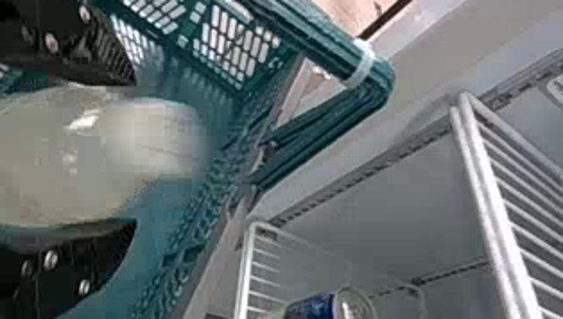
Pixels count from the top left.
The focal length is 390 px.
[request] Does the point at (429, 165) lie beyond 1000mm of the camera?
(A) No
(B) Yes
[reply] (A)
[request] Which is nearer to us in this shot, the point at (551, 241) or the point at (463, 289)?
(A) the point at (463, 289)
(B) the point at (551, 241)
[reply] (B)
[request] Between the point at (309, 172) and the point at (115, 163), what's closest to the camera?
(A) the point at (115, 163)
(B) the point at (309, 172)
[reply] (A)
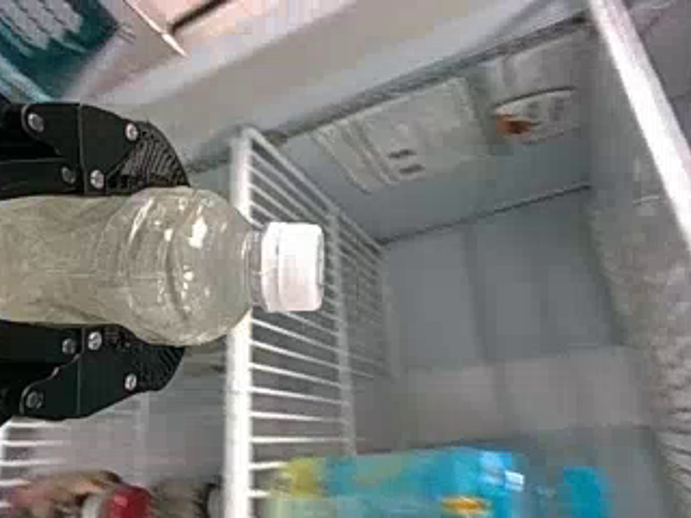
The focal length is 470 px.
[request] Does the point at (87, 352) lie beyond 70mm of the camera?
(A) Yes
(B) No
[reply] (A)
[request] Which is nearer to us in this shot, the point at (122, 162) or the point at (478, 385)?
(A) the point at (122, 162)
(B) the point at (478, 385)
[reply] (A)
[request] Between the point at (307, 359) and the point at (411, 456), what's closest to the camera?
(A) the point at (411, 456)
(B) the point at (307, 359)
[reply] (A)
